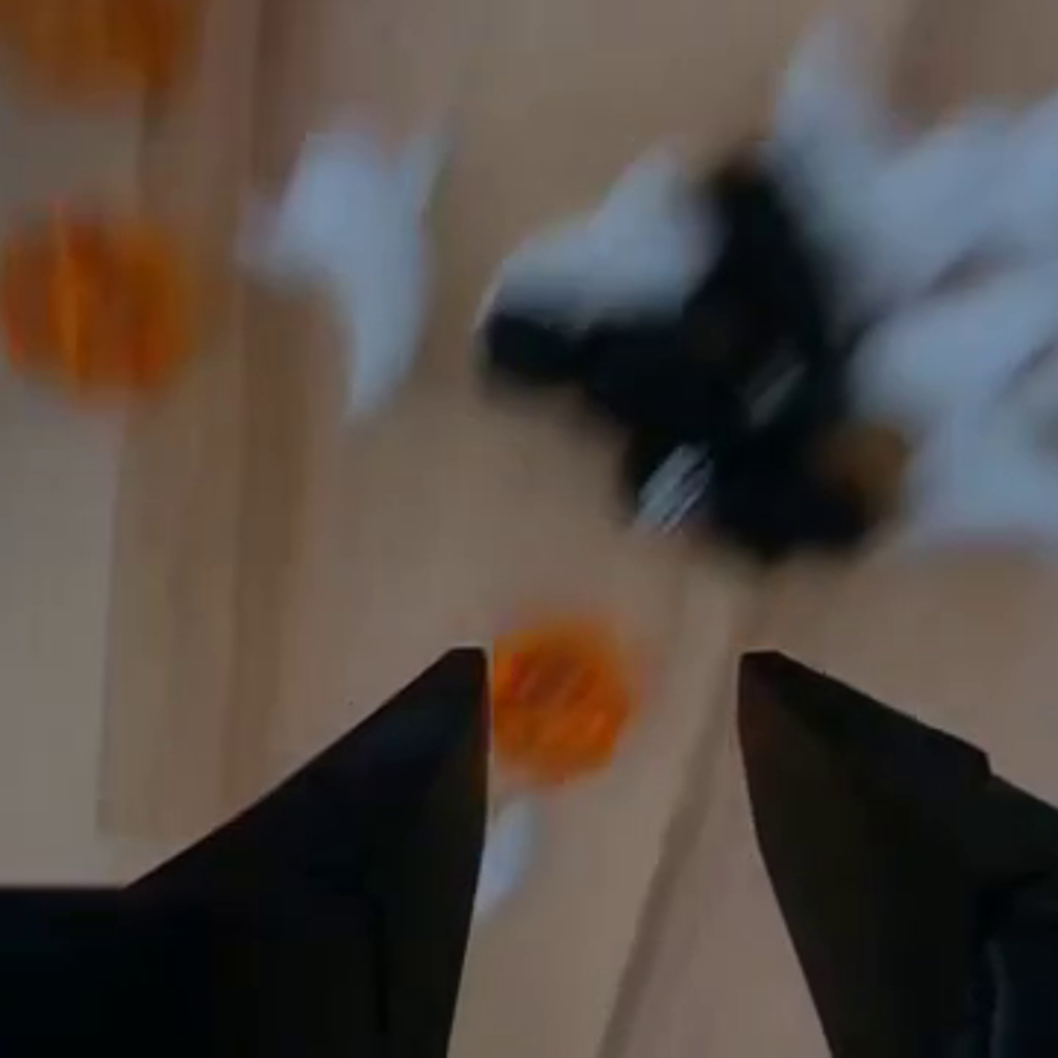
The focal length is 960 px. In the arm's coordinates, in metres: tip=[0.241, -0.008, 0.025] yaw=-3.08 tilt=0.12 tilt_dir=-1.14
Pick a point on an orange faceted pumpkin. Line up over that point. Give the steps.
Orange faceted pumpkin: pixel (556, 674)
Spot straight below the gripper: (627, 620)
Gap right in the picture: about -0.010 m
Gap up in the picture: about -0.008 m
Picture right, in the arm's axes = (cos(yaw), sin(yaw)) = (cos(-3.08), sin(-3.08)) = (-0.998, -0.062)
Picture up, in the arm's axes = (-sin(yaw), cos(yaw)) = (0.062, -0.998)
Move = gap right * picture right + gap up * picture up = -0.010 * (-0.998, -0.062) + (-0.008) * (0.062, -0.998) = (0.009, 0.009) m
Target = tip + move = (0.241, -0.008) + (0.009, 0.009) = (0.250, 0.001) m
Distance to move = sqrt(0.009^2 + 0.009^2) = 0.013 m
Lined up already (within 0.02 m)? 0.013 < 0.02, so yes
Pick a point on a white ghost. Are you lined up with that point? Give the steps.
White ghost: pixel (342, 239)
Spot straight below the gripper: (627, 620)
Gap right in the picture: about -0.036 m
Gap up in the picture: about 0.052 m
Picture right, in the arm's axes = (cos(yaw), sin(yaw)) = (cos(-3.08), sin(-3.08)) = (-0.998, -0.062)
Picture up, in the arm's axes = (-sin(yaw), cos(yaw)) = (0.062, -0.998)
Move = gap right * picture right + gap up * picture up = -0.036 * (-0.998, -0.062) + 0.052 * (0.062, -0.998) = (0.039, -0.050) m
Target = tip + move = (0.241, -0.008) + (0.039, -0.050) = (0.280, -0.058) m
Distance to move = sqrt(0.039^2 + (-0.050)^2) = 0.063 m
Lined up (within 0.02 m)? 0.063 >= 0.02, so no
